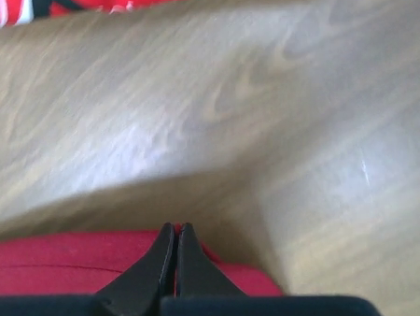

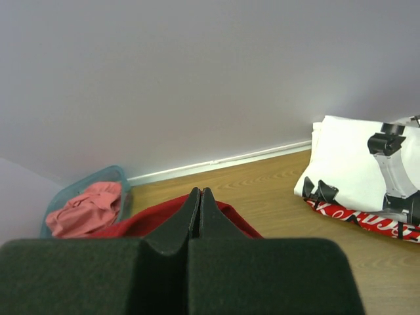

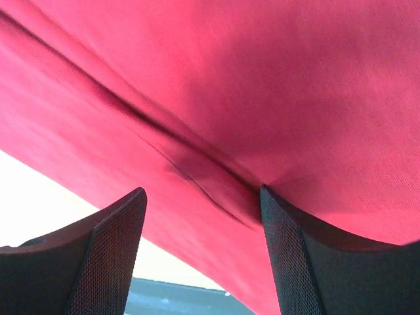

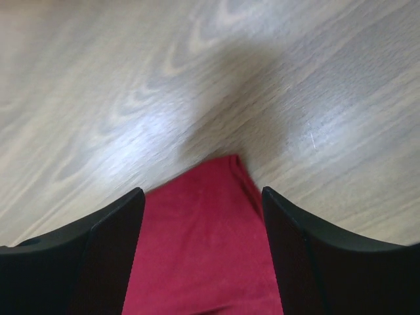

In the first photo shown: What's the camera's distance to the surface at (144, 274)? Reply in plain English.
Looks like 3.6 in.
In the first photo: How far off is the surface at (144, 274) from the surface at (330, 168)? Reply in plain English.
approx 5.6 in
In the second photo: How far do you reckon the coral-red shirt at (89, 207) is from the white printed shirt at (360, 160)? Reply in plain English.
roughly 31.2 in
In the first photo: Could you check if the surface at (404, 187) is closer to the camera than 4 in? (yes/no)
no
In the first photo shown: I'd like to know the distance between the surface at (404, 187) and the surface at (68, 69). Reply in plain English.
My estimate is 7.8 in.
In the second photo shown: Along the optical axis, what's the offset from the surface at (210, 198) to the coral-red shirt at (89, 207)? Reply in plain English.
It's 28.1 in deeper.
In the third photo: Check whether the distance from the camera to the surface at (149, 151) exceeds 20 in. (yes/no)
no
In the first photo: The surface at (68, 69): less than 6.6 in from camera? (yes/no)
no
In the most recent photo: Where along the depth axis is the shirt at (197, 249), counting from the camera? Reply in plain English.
8.0 in.
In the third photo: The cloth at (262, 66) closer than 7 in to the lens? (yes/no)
yes
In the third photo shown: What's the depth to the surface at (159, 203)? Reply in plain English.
Looks like 7.5 in.
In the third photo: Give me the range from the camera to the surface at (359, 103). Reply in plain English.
I'd estimate 4.0 in.
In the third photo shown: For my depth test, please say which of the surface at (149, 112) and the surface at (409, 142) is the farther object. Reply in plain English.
Looks like the surface at (149, 112).
